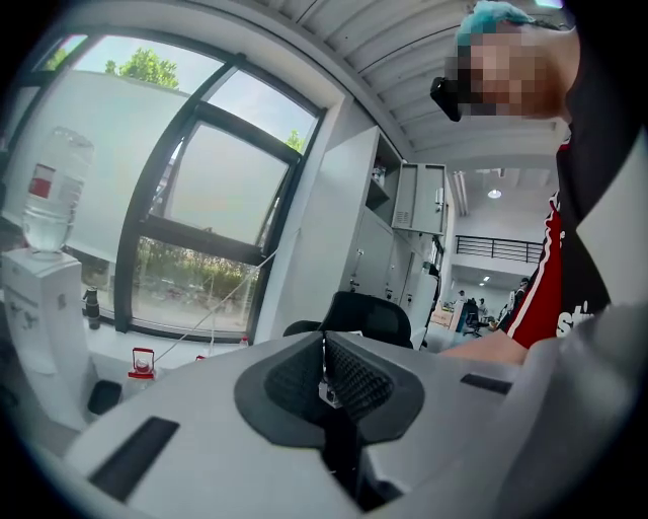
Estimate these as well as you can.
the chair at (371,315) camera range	518 mm
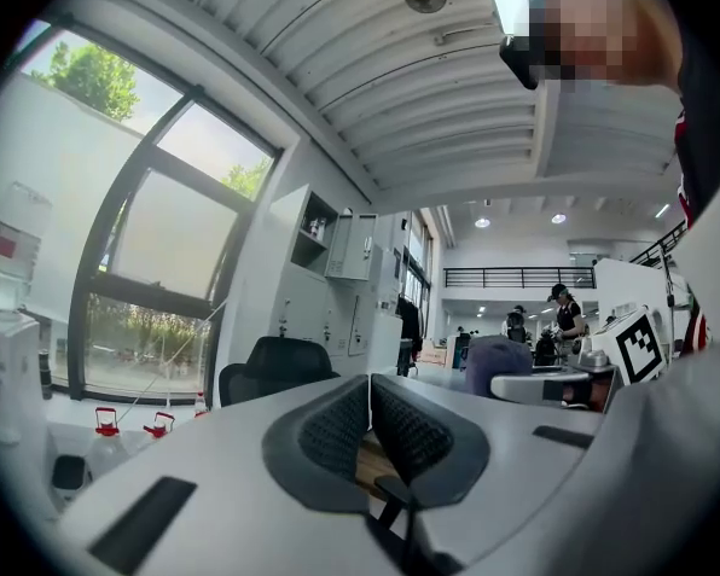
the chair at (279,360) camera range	718 mm
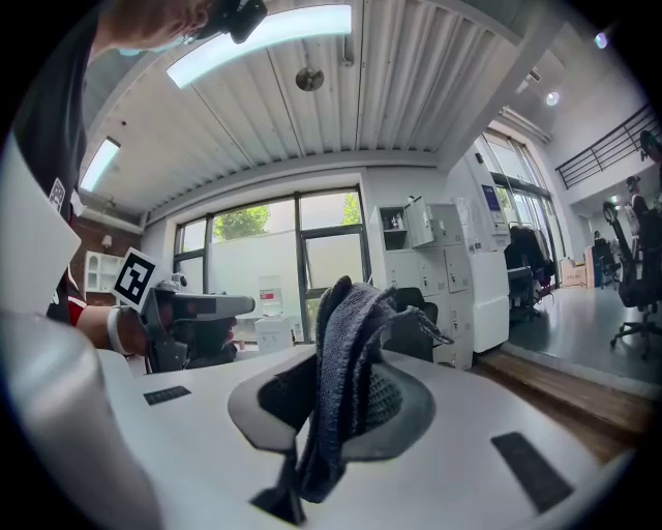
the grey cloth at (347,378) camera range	78 mm
